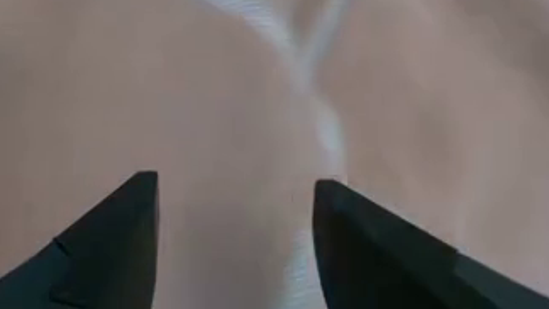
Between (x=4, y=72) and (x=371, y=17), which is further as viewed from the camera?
(x=371, y=17)

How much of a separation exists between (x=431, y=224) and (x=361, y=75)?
0.06m

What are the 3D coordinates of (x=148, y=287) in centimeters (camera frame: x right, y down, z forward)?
(-2.1, 2.2, 9.0)

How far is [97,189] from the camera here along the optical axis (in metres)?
0.15

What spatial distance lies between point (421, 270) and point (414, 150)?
5.18 inches

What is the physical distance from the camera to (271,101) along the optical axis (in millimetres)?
178

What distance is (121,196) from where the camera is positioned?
0.296 feet

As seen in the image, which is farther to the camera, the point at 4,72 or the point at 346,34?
the point at 346,34

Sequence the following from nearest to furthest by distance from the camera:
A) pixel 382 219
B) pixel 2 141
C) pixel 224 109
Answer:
pixel 382 219
pixel 2 141
pixel 224 109

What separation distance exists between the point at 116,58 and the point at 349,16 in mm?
88

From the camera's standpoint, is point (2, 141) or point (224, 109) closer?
point (2, 141)

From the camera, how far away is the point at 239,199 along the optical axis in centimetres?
16.7

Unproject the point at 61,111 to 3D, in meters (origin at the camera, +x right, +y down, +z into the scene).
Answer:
(-0.061, -0.012, 0.149)

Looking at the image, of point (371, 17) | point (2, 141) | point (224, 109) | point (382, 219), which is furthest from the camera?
point (371, 17)

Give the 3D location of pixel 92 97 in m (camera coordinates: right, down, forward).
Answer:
(-0.053, -0.016, 0.153)

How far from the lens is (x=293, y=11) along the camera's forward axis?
0.19m

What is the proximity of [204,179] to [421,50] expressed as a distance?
0.10m

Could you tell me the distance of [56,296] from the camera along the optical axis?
0.06m

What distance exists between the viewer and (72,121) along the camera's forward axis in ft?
0.49

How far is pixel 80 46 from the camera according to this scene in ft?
0.51

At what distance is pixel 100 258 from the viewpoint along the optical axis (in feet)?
0.22

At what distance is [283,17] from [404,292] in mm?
131
